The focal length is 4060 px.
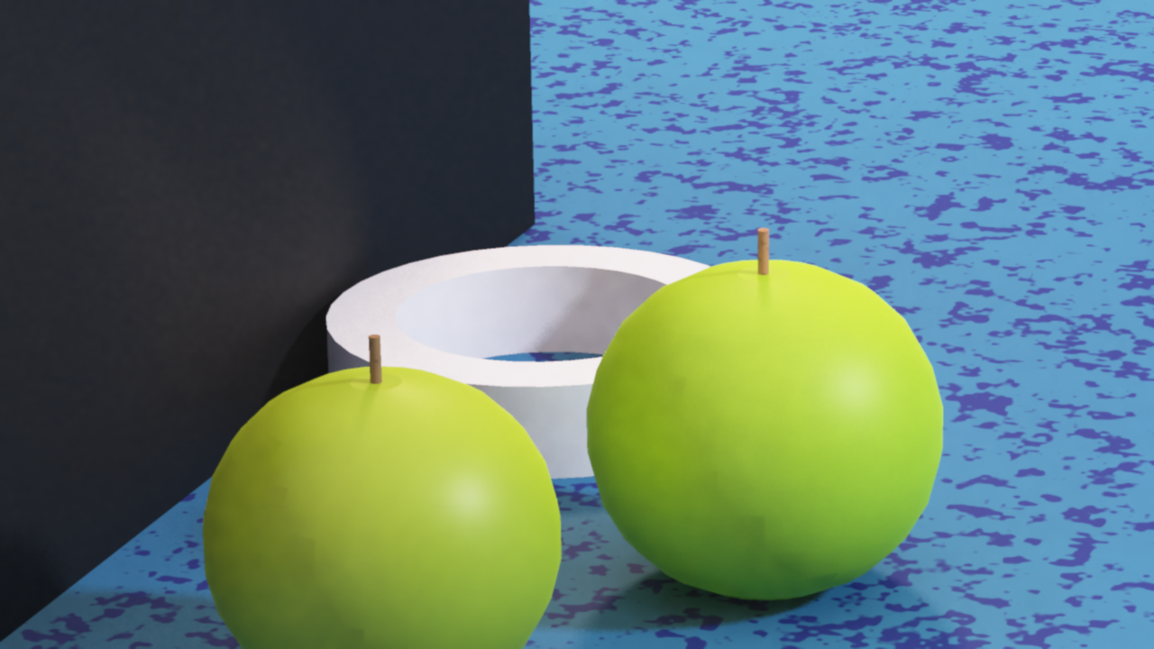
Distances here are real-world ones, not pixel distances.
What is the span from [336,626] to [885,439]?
133 millimetres

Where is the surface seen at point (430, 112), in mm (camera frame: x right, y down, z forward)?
(-40, -58, 1103)

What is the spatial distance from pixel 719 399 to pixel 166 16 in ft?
0.56

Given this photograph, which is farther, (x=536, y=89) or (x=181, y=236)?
(x=536, y=89)

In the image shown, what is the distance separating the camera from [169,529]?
964 mm

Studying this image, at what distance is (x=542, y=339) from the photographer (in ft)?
3.54

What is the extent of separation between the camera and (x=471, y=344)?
1072mm

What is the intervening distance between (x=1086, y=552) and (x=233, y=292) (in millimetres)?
219

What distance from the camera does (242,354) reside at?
100.6 cm

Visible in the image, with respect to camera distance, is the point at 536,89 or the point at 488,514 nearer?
the point at 488,514

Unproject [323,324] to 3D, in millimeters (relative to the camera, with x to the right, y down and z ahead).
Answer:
(-66, 0, 1050)

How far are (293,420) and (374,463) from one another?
0.078ft

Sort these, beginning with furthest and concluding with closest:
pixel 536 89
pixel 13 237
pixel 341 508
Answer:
pixel 536 89 → pixel 13 237 → pixel 341 508

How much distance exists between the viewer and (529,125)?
1.17 m

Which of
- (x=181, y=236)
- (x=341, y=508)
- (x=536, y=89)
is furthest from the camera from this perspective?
(x=536, y=89)

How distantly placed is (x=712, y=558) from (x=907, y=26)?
52.9 cm

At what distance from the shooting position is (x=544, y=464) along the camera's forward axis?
86.0 centimetres

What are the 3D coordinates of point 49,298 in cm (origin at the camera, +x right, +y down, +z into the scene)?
(-11.8, -0.6, 90.8)

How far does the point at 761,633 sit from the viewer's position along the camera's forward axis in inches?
35.37

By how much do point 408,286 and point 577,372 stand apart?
0.270 ft

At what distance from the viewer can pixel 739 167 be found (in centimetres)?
123.6

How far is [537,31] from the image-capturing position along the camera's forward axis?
4.570ft

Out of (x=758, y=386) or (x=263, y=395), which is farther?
(x=263, y=395)
